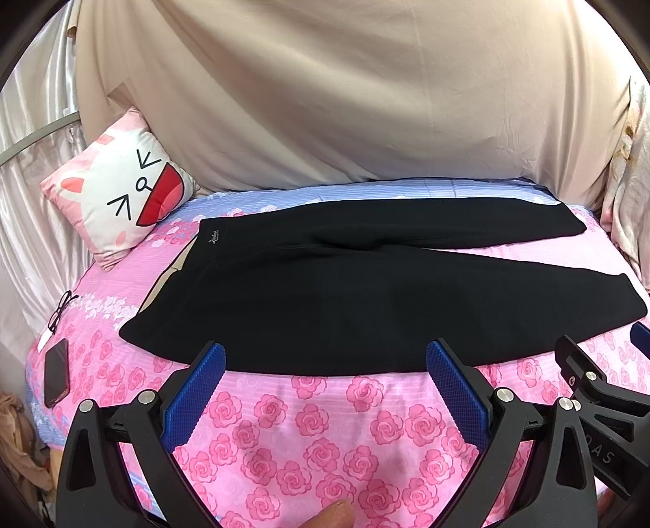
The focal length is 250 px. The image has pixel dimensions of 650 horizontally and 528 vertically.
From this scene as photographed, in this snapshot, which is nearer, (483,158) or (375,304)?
(375,304)

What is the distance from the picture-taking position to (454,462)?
0.481 feet

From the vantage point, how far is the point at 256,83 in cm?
36.9

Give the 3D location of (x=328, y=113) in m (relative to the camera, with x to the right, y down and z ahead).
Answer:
(0.003, -0.296, 0.404)

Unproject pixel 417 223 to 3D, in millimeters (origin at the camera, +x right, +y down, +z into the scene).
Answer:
(150, -80, 392)

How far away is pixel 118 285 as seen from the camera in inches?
15.52

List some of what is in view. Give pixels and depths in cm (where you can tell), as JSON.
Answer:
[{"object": "pink rose-print sheet", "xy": [305, 439], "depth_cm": 18.6}, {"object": "cat-face pillow", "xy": [122, 195], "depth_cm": 43.6}, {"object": "beige cloth", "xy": [345, 89], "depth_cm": 35.7}, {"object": "phone", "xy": [57, 376]}]

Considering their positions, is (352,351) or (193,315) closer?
(352,351)

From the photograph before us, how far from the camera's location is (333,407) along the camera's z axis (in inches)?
8.22

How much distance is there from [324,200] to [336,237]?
0.203m

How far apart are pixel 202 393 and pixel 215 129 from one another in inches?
22.79

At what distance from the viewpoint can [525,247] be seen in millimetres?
345

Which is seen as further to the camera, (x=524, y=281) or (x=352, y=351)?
(x=524, y=281)

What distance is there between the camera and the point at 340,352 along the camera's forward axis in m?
0.251

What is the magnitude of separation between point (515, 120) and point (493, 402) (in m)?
0.558

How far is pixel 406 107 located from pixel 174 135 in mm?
559

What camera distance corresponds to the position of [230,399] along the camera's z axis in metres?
0.221

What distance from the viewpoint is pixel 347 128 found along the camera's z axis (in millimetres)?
429
